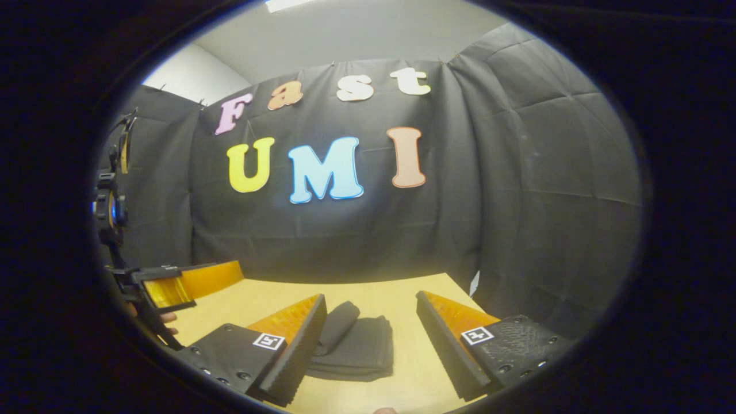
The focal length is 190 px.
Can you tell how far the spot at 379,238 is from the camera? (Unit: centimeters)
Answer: 76.5 cm
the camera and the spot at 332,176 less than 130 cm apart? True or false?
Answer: true
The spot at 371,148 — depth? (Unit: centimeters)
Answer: 76.4 cm
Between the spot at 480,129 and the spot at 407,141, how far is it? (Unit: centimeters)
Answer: 39.6 cm
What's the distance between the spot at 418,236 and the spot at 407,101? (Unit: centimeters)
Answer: 79.0 cm
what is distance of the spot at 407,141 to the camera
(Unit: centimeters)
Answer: 76.3 cm
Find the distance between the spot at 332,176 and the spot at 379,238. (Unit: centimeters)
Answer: 36.5 cm
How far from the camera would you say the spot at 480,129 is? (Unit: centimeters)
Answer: 68.6 cm
